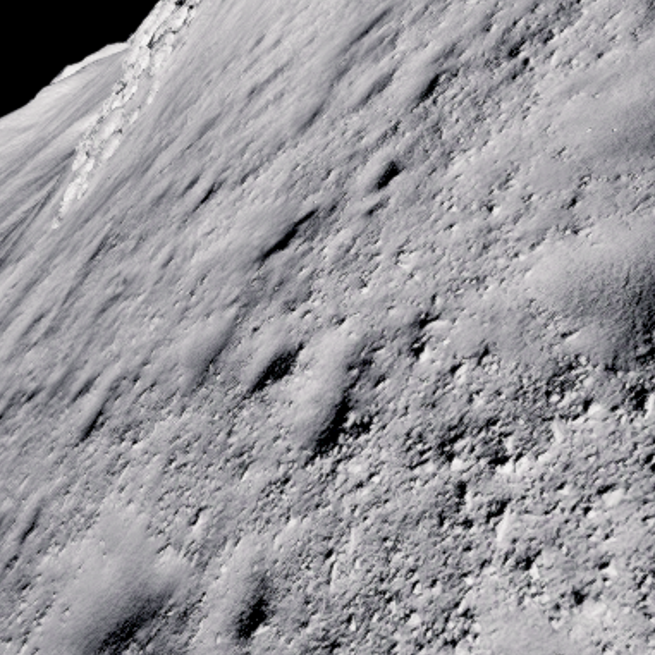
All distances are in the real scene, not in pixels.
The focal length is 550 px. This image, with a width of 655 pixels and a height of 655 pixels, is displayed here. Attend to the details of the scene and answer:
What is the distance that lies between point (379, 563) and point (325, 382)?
1.53m

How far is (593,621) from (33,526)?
20.0 feet

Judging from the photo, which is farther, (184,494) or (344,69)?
(344,69)

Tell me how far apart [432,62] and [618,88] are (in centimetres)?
270

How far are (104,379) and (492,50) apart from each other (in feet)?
20.9

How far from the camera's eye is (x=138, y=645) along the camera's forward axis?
432 centimetres

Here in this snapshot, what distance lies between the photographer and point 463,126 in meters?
5.46

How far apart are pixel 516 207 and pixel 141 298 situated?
19.3 feet

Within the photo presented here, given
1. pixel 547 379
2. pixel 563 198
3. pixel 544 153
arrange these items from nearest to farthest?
pixel 547 379 → pixel 563 198 → pixel 544 153

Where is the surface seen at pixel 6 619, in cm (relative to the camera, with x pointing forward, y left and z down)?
(569, 344, 310)

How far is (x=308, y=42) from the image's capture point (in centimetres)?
978

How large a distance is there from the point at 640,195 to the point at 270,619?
11.9 ft

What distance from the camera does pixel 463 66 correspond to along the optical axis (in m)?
6.09

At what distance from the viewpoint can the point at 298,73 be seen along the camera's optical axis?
9.26 meters

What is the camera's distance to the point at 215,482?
4.83 meters

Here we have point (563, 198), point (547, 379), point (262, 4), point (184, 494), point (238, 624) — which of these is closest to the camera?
point (547, 379)

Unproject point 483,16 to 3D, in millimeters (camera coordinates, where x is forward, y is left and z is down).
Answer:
(6425, -1775, -3628)

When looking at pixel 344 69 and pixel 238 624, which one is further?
pixel 344 69

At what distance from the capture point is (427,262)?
185 inches

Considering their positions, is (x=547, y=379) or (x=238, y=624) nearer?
(x=547, y=379)

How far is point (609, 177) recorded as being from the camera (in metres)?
4.04

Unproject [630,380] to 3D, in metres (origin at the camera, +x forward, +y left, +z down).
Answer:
(3.22, -1.55, 0.26)

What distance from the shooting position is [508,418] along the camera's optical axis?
3.51 meters
